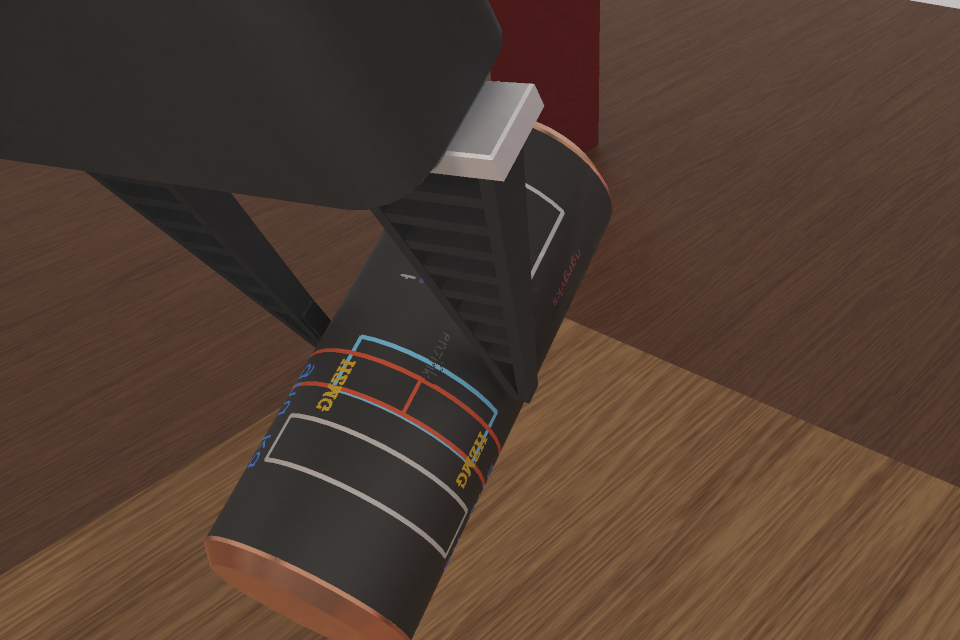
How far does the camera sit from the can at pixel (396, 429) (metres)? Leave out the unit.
0.245

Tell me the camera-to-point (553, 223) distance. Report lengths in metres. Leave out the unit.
0.275

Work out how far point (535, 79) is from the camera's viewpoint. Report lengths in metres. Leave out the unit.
2.852

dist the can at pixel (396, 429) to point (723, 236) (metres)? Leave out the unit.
2.505

